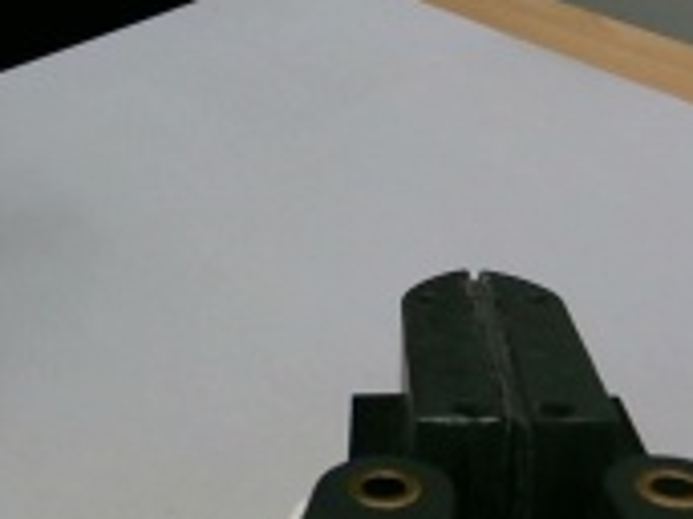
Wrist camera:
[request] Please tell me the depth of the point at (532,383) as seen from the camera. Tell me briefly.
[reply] 82mm.
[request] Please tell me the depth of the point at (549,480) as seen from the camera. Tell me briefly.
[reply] 76mm.
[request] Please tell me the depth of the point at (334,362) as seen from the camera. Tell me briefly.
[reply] 325mm.
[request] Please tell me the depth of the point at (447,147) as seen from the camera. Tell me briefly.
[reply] 436mm.
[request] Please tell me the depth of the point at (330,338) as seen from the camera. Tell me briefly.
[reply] 336mm.
